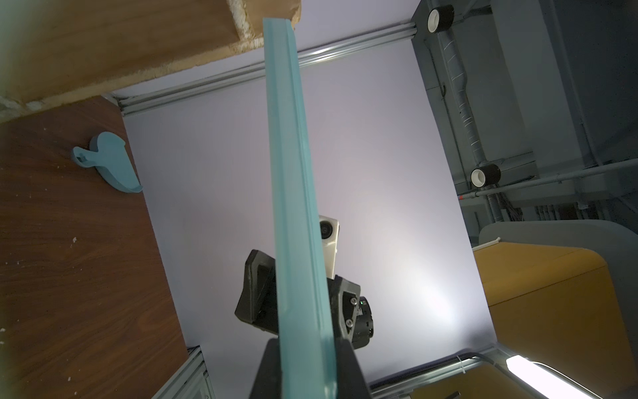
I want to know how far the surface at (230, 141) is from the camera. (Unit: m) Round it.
0.69 m

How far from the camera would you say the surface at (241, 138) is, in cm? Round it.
69 cm

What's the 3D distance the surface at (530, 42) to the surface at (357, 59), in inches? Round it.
59 in

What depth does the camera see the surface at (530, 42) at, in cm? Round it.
142 cm

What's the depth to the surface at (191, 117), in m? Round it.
0.68 m

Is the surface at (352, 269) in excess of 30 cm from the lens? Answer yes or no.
Yes

